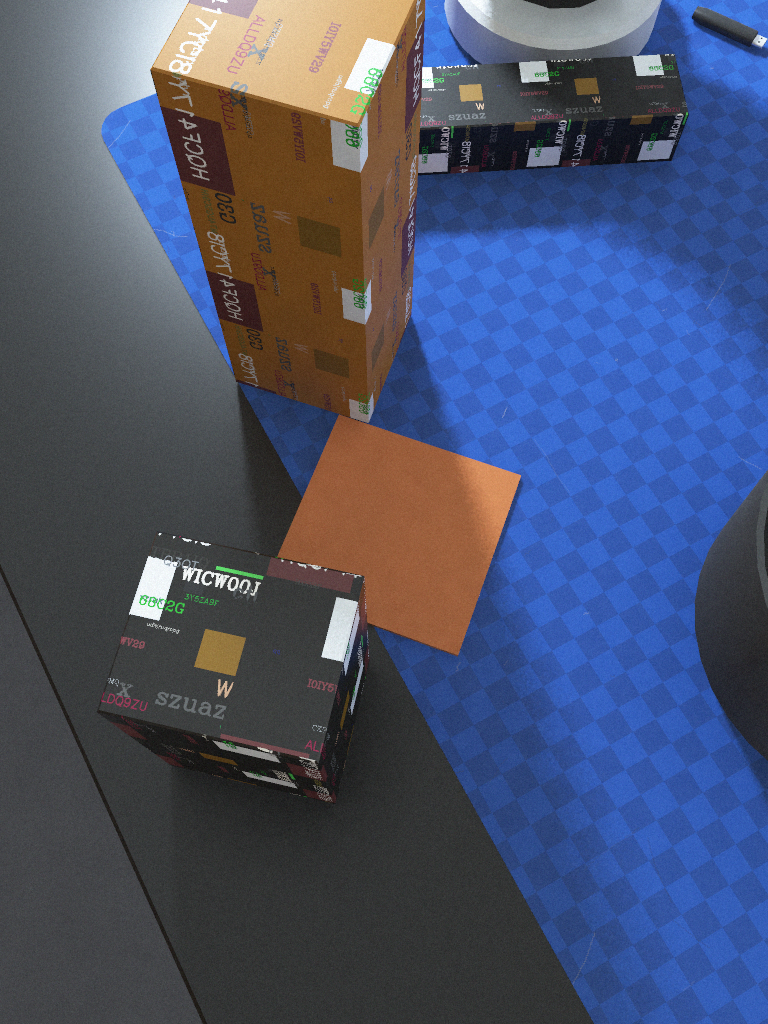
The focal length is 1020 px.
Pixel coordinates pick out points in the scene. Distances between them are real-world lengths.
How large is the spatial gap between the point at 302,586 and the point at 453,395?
20.5 cm

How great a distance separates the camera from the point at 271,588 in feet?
1.177

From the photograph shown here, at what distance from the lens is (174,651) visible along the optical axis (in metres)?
0.350

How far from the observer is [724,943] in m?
0.435

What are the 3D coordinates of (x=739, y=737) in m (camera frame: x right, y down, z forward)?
(0.163, 0.104, 0.467)

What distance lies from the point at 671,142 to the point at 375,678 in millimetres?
346

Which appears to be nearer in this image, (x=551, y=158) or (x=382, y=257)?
(x=382, y=257)

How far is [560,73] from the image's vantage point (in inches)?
22.25

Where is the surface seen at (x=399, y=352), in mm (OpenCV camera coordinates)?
(8, -85, 543)

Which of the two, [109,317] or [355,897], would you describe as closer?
[355,897]

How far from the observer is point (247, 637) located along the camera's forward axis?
352 mm

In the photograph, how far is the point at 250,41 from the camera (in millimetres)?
342

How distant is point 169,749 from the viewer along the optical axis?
401mm

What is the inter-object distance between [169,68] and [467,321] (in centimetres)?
24.6

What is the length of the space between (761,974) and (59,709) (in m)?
0.855

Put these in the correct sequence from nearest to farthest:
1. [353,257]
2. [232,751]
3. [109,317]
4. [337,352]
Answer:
[232,751], [353,257], [337,352], [109,317]

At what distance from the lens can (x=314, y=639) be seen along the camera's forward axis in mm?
352
